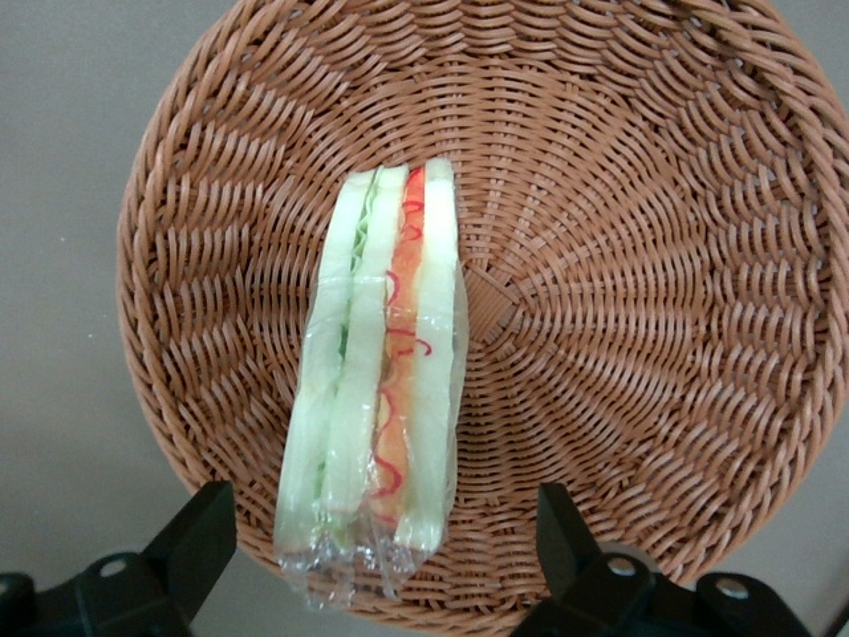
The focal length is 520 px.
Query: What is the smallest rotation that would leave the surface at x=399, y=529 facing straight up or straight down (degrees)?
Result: 17
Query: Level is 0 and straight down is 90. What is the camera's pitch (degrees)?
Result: 78
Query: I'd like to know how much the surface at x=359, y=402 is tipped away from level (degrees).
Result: 39
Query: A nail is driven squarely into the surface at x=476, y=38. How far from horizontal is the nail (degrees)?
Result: 35
